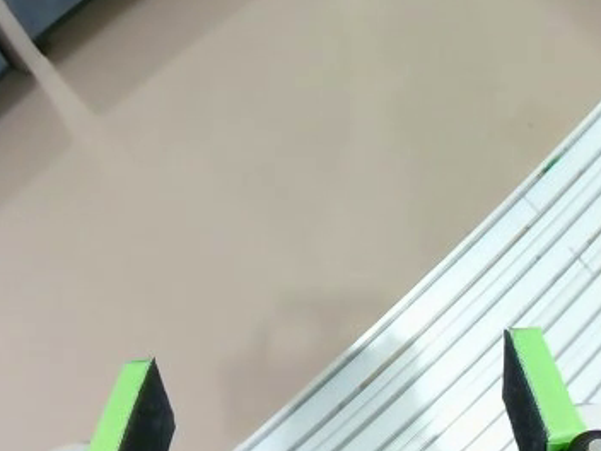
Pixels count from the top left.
> Which is closer: the surface at (557,175), the surface at (297,393)?
Options: the surface at (557,175) | the surface at (297,393)
the surface at (297,393)
> What's the z-distance of the surface at (318,110) from the camera?
Options: 1.198 m | 0.506 m | 0.779 m | 1.843 m
0.506 m
> What distance separates the surface at (565,173) from the camera?
Options: 0.628 m | 0.386 m
0.628 m
> Estimate the true distance between the surface at (149,50) and the surface at (557,175).
Options: 0.436 m | 0.221 m | 0.111 m
0.436 m
> From the camera's point of view, is the surface at (103,79) more than 0.25 m away?
Options: Yes | No
Yes
